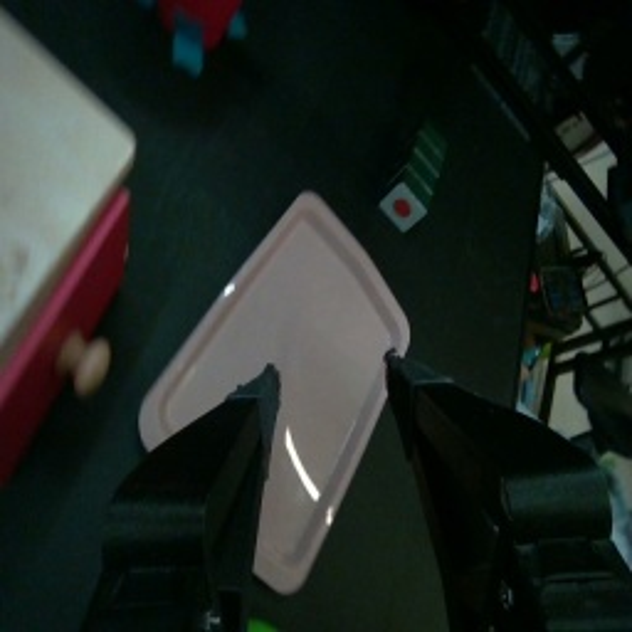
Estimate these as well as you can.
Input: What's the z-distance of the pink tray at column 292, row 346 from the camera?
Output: 31.1 cm
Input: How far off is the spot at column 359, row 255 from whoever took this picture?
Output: 35.9 cm
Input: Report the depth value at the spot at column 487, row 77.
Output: 53.2 cm
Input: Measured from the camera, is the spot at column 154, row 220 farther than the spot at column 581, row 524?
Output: yes
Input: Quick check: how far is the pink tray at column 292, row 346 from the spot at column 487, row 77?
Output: 43.1 cm
